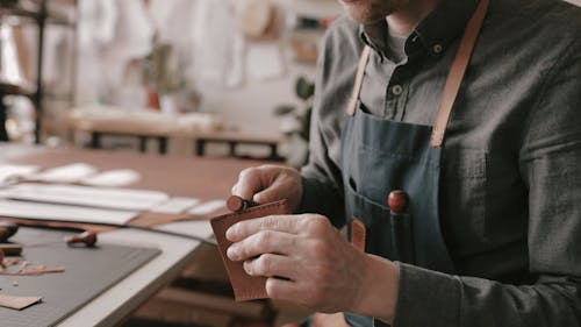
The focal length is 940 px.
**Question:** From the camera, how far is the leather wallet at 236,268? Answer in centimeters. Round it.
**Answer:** Estimated at 97 cm.

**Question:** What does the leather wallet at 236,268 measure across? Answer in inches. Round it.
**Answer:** Something like 3 in.

